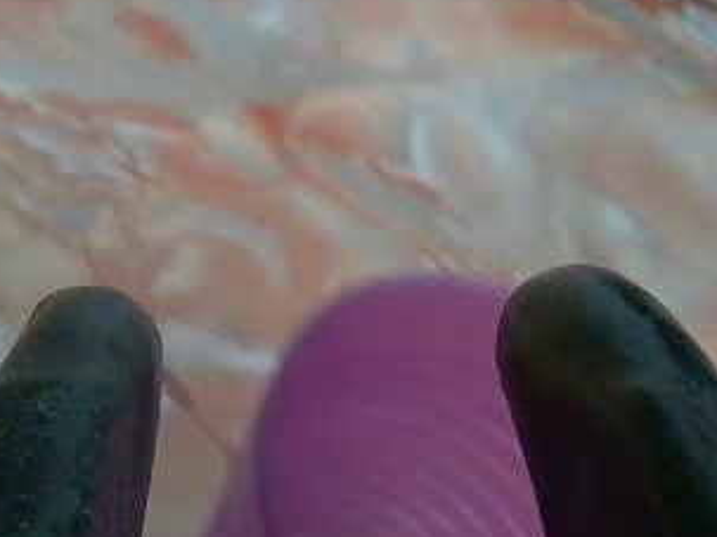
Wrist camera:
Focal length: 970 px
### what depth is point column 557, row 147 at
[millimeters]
About 349 mm

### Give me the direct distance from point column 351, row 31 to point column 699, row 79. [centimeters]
About 17.7 cm

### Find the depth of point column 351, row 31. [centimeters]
About 34.2 cm

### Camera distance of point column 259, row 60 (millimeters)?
About 309 mm

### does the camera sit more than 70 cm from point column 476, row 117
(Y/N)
N

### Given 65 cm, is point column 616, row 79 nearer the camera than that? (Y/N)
Y

